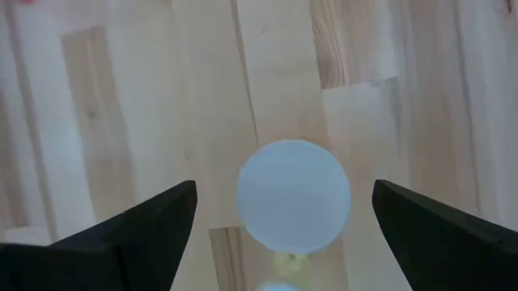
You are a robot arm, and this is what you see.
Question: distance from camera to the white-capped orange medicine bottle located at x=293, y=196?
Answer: Roughly 102 mm

